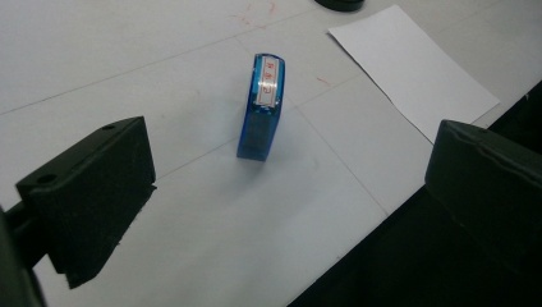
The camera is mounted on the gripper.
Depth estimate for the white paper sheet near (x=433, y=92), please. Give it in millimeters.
264mm
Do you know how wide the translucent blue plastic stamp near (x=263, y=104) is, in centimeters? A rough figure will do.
2cm
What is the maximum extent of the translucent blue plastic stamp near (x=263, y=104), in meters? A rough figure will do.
0.07m
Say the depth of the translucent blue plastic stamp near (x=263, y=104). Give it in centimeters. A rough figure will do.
15cm
